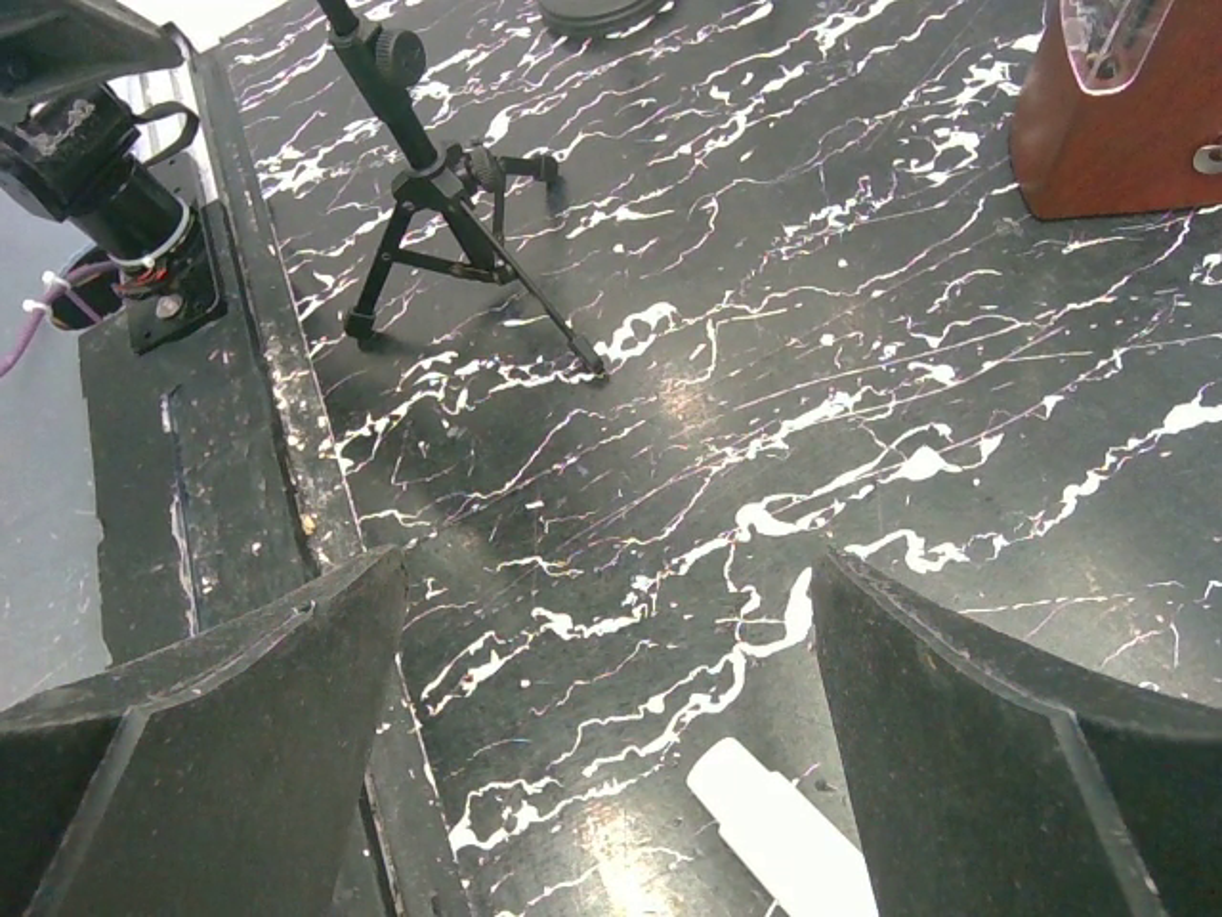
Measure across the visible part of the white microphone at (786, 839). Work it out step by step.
Physical size: about 3.1 cm
Edge pixels: (752, 873), (816, 810)
Size in pixels = sqrt((816 - 752)^2 + (873 - 810)^2) = 90 px
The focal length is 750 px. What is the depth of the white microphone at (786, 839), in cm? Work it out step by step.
Depth = focal length * physical size / size in pixels = 750 * 3.1 / 90 = 25.8 cm
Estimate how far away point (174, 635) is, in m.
0.391
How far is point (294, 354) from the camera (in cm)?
47.0
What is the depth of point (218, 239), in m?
0.539
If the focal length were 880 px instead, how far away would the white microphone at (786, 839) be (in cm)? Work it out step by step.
Depth = focal length * physical size / size in pixels = 880 * 3.1 / 90 = 30.3 cm
